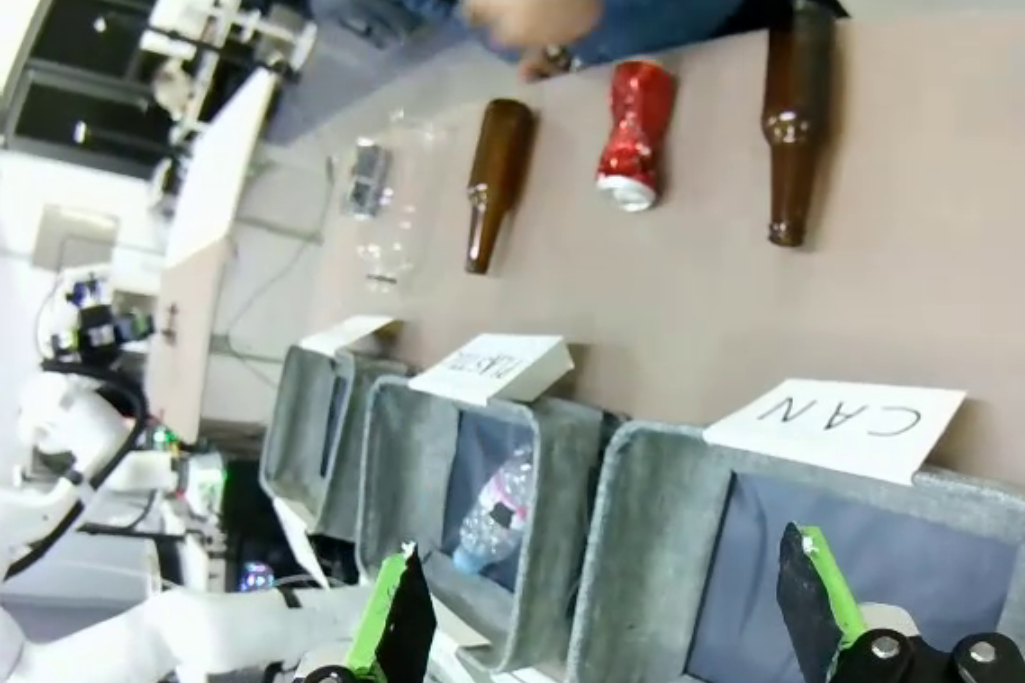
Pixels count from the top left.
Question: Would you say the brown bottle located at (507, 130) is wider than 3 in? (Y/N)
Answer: N.

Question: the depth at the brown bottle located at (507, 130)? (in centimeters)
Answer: 66.2

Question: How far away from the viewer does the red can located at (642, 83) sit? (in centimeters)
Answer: 52.2

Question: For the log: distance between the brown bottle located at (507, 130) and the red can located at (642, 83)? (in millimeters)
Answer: 193

